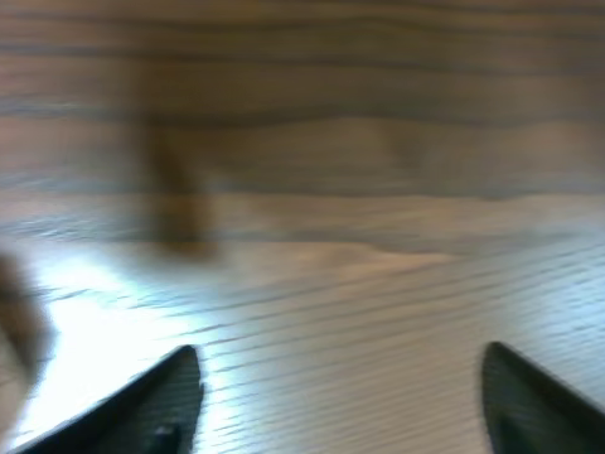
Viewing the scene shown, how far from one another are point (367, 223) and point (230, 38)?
0.068 m

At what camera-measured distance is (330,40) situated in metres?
0.115

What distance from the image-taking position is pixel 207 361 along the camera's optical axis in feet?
0.435

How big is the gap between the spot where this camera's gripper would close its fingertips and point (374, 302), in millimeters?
52

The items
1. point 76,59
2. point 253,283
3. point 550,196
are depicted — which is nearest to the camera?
point 76,59

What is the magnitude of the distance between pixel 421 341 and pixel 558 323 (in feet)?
0.225

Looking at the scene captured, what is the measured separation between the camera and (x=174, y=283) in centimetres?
12.3

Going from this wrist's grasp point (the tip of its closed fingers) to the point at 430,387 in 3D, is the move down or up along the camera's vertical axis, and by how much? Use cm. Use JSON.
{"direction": "down", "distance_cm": 3.0}

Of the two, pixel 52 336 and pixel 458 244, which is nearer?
pixel 52 336

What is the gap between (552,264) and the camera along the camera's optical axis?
6.26 inches

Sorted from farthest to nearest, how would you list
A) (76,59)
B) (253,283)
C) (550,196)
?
(550,196)
(253,283)
(76,59)

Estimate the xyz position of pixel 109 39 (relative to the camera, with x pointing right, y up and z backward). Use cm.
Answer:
(-4.7, 4.5, -10.2)

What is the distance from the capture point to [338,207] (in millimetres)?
129

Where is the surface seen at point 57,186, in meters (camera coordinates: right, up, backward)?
(-0.062, 0.010, -0.109)

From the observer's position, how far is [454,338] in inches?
6.16

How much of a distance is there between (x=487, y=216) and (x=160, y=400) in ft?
0.395

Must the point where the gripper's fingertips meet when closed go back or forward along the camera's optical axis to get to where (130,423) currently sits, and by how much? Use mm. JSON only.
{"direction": "back", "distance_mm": 26}

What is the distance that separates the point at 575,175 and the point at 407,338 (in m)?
0.091

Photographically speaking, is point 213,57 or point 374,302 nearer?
point 213,57

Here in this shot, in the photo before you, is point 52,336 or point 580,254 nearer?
point 52,336

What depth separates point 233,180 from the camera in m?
0.119

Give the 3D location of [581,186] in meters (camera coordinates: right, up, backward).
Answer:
(0.110, 0.016, -0.152)

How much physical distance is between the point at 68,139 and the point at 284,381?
9.8 cm

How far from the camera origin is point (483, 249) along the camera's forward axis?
14.8 cm

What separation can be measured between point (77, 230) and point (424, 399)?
137 millimetres

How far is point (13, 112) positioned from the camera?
0.102m

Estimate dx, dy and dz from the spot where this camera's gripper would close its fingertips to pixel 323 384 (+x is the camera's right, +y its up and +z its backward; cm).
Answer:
(0.0, -2.2, -5.2)
